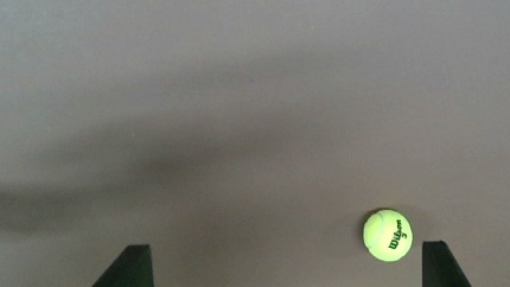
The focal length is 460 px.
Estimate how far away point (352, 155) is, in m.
0.648
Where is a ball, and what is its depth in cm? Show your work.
Location: (387, 236)
Edges: (369, 217), (406, 254)
Apparent size = sqrt((406 - 369)**2 + (254 - 217)**2) = 52 px
Real size ~ 6.8 cm
Depth = focal length * real size / apparent size = 460 * 6.8 / 52 = 60.2 cm
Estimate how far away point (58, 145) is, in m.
0.653
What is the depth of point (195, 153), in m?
0.652
